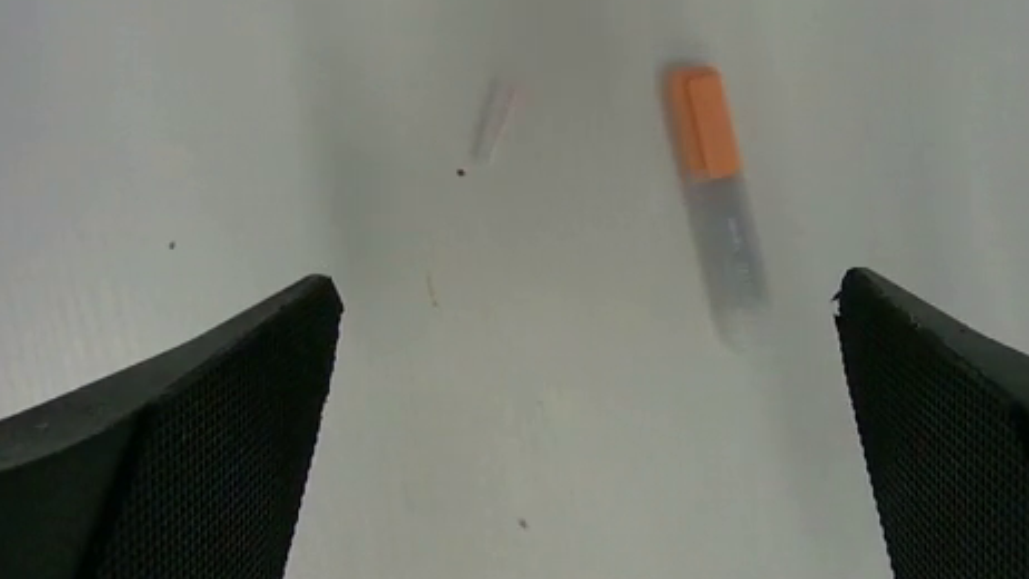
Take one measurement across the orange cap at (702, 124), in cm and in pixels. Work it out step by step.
True size ≈ 4.6 cm
Edges: (692, 67), (713, 178)
Size in pixels = √((713 - 692)² + (178 - 67)²) = 113 px
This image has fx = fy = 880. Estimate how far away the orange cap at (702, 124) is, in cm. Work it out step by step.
Distance = focal length × true size / size in pixels = 880 × 4.6 / 113 = 35.8 cm
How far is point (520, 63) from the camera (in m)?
0.343
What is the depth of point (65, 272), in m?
0.288
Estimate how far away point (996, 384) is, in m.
0.094
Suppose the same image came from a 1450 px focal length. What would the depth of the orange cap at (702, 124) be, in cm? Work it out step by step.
Distance = focal length × true size / size in pixels = 1450 × 4.6 / 113 = 59.0 cm
